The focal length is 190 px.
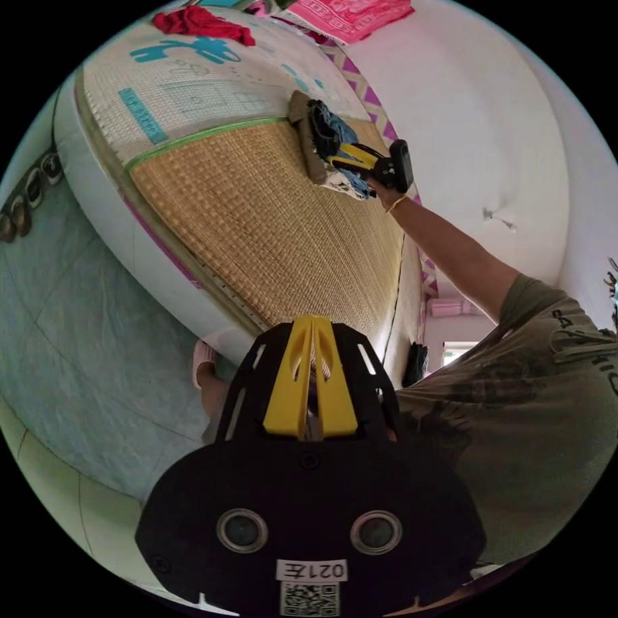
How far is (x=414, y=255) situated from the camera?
6.987 feet

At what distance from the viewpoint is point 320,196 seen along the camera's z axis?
0.560 meters

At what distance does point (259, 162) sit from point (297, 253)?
0.250 m

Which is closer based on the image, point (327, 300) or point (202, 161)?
point (202, 161)

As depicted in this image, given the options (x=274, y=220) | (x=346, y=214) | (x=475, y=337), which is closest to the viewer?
(x=274, y=220)

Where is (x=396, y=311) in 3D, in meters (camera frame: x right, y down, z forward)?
(0.576, 0.015, 1.173)

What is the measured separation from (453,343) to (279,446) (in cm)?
320.9

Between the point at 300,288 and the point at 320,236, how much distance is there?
7.65 inches

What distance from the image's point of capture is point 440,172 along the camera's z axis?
5.019ft

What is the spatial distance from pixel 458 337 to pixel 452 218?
1723 mm

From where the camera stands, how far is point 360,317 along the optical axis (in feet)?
2.368

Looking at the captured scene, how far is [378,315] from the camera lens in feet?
2.907

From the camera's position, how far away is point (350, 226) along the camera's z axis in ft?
2.316

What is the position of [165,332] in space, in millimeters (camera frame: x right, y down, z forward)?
(-847, 132, 933)

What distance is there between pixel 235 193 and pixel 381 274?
0.822 metres

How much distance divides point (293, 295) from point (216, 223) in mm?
226

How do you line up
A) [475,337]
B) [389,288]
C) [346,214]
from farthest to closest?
[475,337]
[389,288]
[346,214]

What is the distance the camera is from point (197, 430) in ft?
3.237

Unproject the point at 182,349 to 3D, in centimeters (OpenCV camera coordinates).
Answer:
(-77.9, 24.1, 100.5)

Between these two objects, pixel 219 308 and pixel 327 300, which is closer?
pixel 219 308

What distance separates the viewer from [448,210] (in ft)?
6.004

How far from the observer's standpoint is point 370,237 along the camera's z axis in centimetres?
86.2
